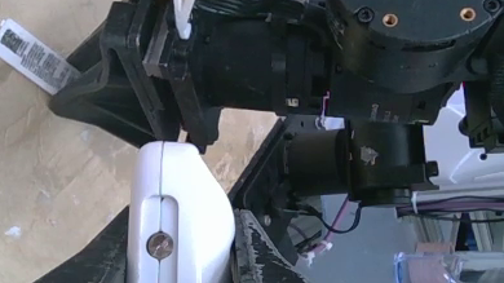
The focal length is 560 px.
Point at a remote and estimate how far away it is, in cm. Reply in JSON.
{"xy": [178, 265], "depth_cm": 10.2}
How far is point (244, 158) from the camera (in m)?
0.501
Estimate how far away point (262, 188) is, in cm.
51.5
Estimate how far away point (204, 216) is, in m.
0.108
